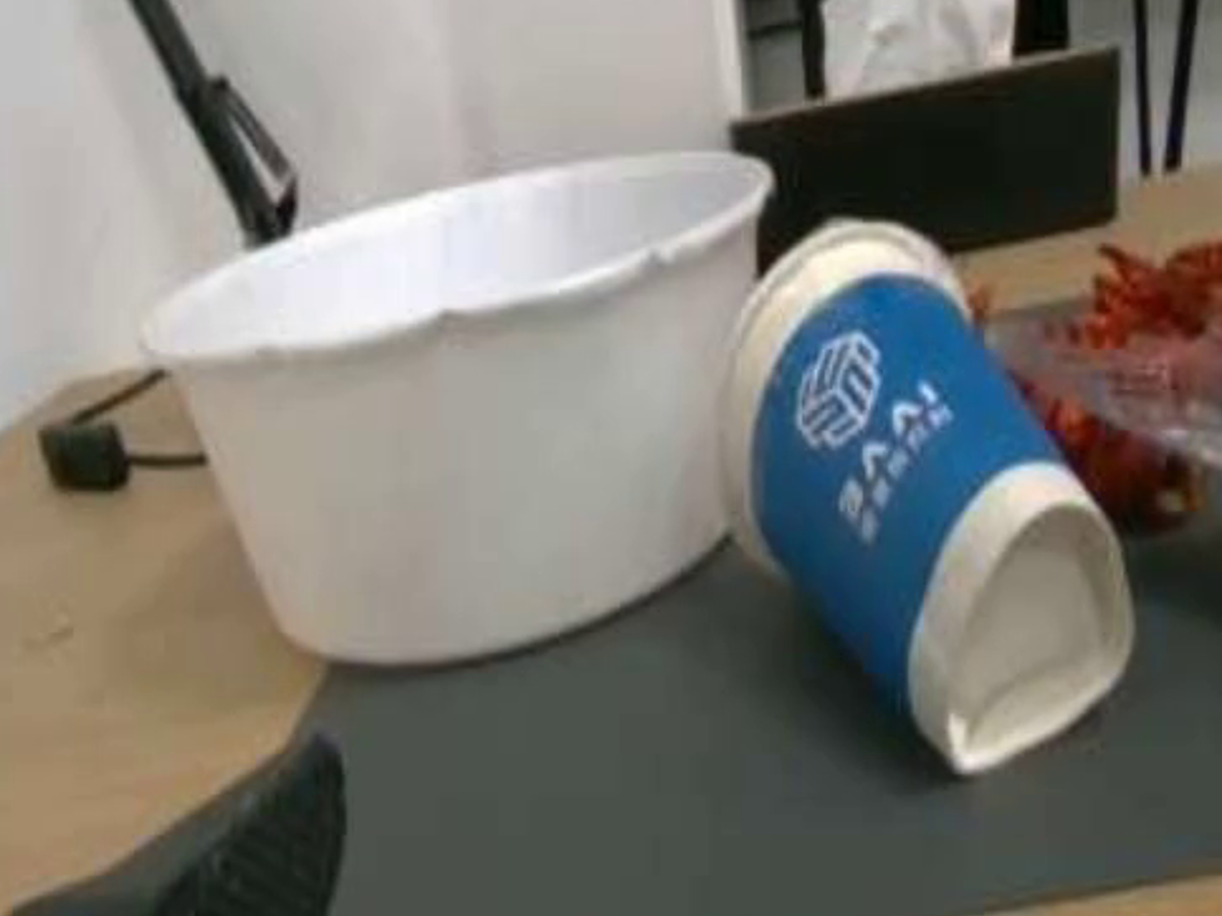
Set the gripper width for the blue paper cup: how wide is it?
Roughly 0.079 metres.
Estimate the distance from the camera to the blue paper cup.
Roughly 0.301 metres.
